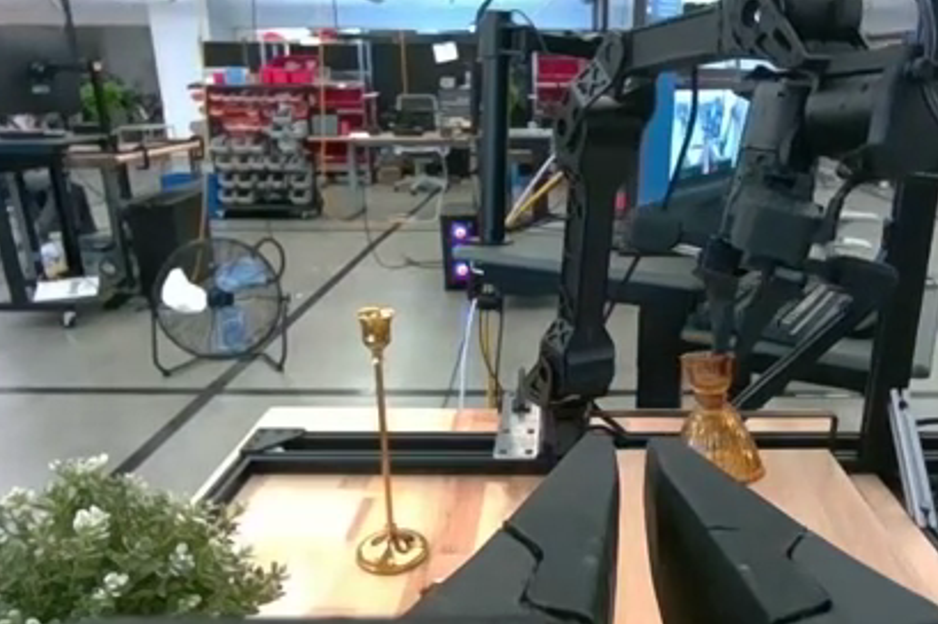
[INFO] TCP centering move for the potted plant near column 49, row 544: 226 millimeters left and 131 millimeters down
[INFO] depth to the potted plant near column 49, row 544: 307 millimeters
